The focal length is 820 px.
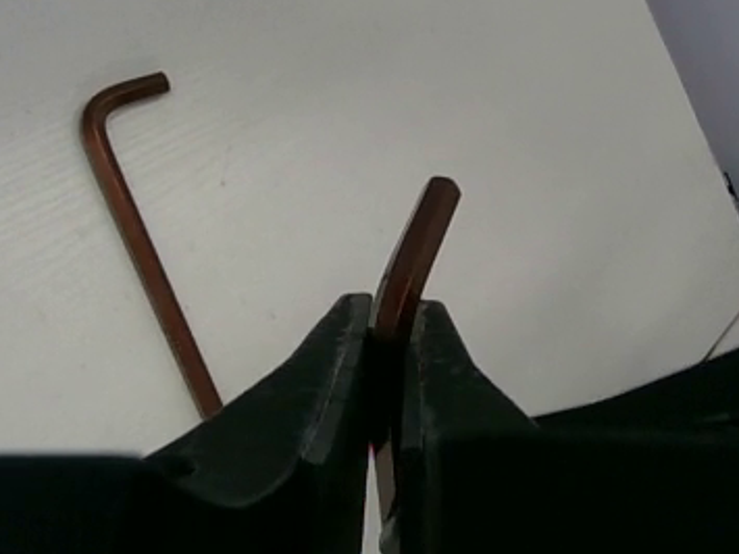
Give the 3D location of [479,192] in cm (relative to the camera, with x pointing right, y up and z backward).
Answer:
(6.6, 5.1, -48.3)

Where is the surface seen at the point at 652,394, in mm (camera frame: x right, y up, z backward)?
(48, -20, -136)

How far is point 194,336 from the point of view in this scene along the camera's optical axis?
377 mm

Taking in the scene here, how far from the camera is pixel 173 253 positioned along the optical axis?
37.5 centimetres

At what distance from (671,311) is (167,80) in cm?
39.1

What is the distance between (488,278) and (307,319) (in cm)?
12.5

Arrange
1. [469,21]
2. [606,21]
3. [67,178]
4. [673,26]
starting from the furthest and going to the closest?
[673,26] → [606,21] → [469,21] → [67,178]

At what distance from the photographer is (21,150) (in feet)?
1.118

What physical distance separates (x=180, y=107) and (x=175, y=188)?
3.9cm

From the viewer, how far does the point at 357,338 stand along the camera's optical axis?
122mm

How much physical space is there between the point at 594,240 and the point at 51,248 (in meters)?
0.343

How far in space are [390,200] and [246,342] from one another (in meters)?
0.114

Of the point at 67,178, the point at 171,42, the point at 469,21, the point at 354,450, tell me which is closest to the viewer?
the point at 354,450

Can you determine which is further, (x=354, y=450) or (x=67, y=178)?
(x=67, y=178)

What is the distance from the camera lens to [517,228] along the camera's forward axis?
1.640 ft

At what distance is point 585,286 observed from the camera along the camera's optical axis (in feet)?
1.740

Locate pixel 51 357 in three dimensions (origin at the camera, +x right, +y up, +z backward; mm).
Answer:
(-130, -32, -342)

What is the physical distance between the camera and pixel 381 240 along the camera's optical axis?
17.34 inches

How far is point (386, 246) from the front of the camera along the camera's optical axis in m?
0.442

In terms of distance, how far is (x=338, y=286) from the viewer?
1.386 ft

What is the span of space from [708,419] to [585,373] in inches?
16.07

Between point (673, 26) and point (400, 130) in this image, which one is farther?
point (673, 26)
